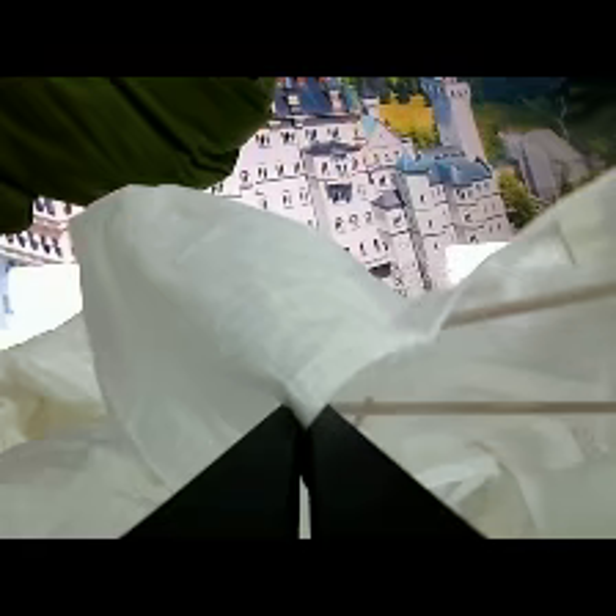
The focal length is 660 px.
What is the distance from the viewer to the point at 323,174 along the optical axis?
0.60 metres

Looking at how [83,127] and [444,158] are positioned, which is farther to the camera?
[444,158]

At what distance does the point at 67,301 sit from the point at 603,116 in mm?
694

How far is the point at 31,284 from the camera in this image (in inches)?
18.11

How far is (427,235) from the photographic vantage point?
2.054 feet

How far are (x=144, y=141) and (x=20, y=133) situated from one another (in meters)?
0.08

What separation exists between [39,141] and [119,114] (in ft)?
0.19

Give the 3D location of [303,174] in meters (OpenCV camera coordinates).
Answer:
(0.015, -0.128, 0.589)

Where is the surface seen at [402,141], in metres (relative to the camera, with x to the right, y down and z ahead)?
(0.114, -0.175, 0.652)

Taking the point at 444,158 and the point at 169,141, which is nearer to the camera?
the point at 169,141

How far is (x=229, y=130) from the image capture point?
1.652 ft

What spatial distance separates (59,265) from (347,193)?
26.6 cm

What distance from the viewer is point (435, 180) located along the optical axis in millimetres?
654

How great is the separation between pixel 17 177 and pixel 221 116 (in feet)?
0.50

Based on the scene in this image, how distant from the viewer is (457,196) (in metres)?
0.66

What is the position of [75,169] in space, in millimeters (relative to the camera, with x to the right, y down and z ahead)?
(-149, -105, 465)

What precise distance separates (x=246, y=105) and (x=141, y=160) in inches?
3.54

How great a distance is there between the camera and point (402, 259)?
1.985 ft

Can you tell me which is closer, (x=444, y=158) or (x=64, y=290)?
(x=64, y=290)

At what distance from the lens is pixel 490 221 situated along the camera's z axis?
2.180ft

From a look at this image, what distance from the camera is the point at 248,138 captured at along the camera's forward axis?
0.53 metres
